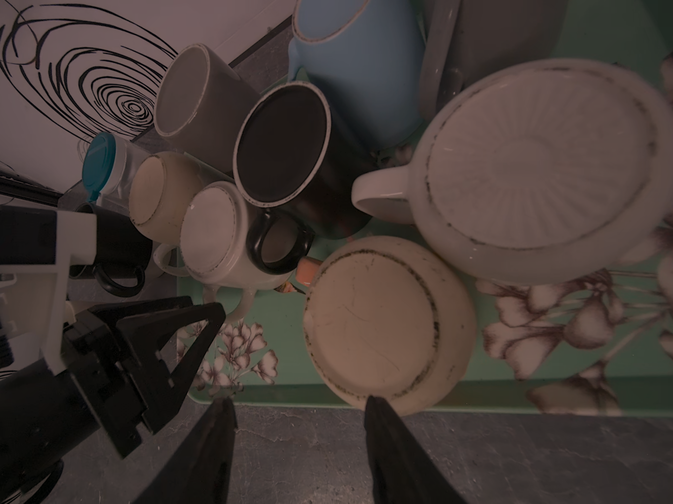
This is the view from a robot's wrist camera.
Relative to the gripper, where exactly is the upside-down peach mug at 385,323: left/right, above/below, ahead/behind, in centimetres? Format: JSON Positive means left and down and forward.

{"left_cm": -4.1, "down_cm": -0.1, "forward_cm": 4.0}

